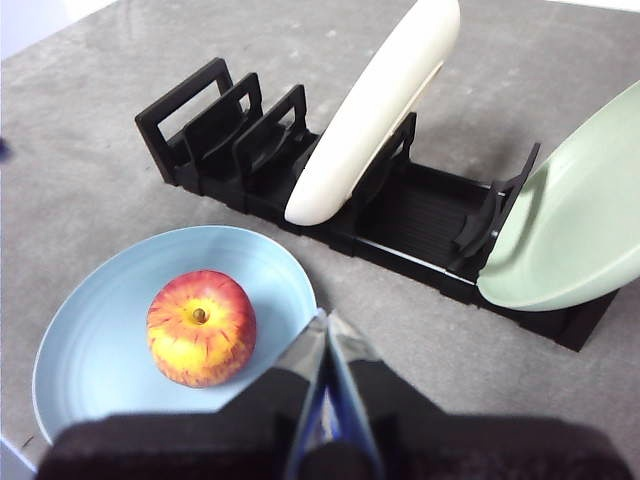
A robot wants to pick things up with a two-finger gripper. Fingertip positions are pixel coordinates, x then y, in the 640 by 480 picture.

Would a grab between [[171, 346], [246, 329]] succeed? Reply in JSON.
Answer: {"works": false, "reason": "too_narrow"}

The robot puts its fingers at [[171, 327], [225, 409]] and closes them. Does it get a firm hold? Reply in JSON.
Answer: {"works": false, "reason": "finger_hits_object"}

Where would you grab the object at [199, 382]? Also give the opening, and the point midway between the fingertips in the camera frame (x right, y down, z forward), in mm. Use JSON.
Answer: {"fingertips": [[143, 374], [265, 298]], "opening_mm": 90, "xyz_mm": [-80, 64, 300]}

